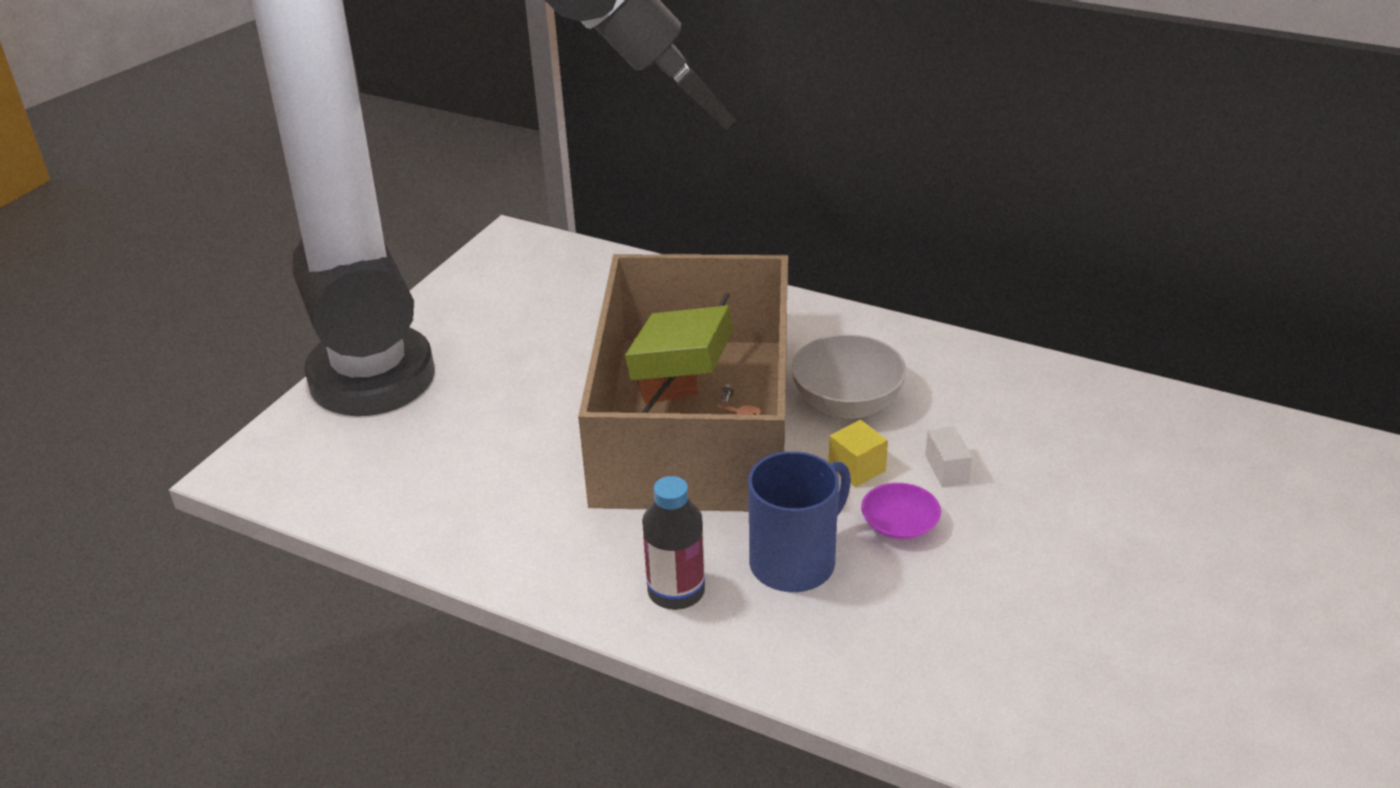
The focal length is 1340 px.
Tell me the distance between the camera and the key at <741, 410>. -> 4.9 ft
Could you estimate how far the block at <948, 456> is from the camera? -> 4.5 ft
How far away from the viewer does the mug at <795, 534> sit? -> 4.0 ft
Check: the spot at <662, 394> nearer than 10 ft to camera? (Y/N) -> Y
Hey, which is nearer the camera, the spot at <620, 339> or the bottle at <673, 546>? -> the bottle at <673, 546>
